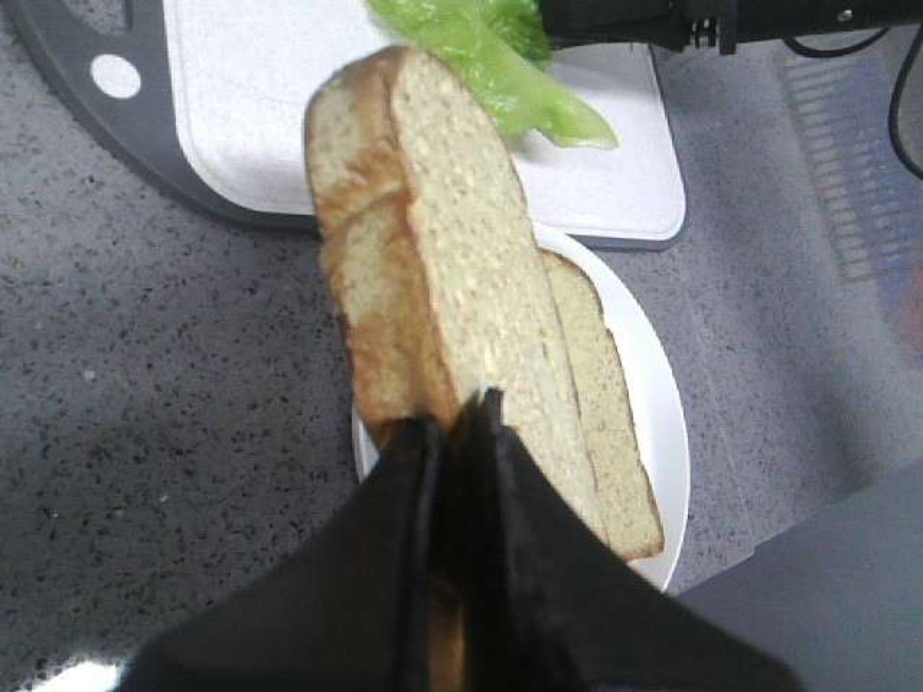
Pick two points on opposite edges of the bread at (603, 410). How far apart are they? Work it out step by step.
Real size ≈ 13.5 cm
Edges: (566, 259), (640, 557)
Apparent size = √((640 - 566)² + (557 - 259)²) = 307 px
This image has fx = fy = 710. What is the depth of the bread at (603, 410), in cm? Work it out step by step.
Depth = focal length · real size / apparent size = 710 · 13.5 / 307 = 31.2 cm
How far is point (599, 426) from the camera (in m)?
0.28
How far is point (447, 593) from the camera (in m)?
0.11
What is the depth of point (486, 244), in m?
0.15
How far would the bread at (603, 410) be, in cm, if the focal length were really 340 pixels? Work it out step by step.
Depth = focal length · real size / apparent size = 340 · 13.5 / 307 = 15.0 cm
